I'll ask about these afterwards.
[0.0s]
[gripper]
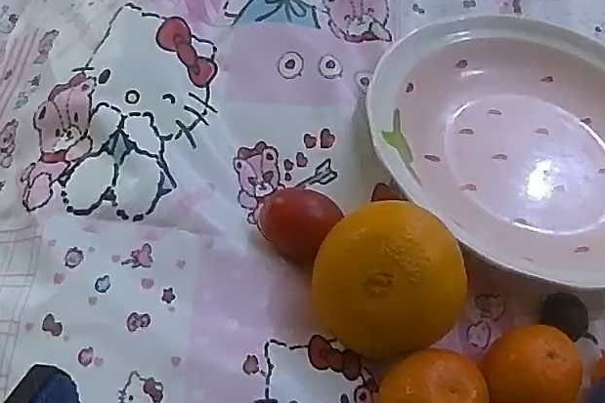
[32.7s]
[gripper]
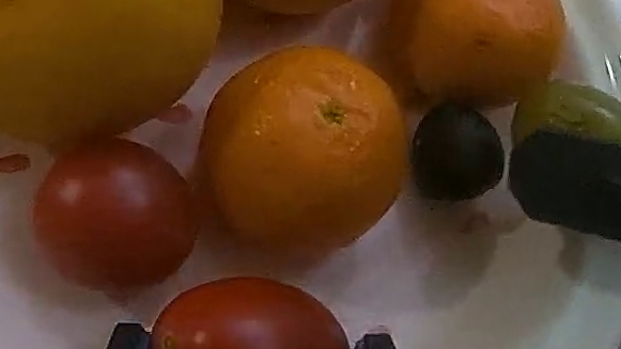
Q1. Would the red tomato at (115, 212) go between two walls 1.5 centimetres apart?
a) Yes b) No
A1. b

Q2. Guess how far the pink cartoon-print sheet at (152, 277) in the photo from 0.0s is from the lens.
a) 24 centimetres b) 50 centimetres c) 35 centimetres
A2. a

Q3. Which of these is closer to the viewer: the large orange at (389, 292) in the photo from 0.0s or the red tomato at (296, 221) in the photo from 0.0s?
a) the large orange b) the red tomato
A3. a

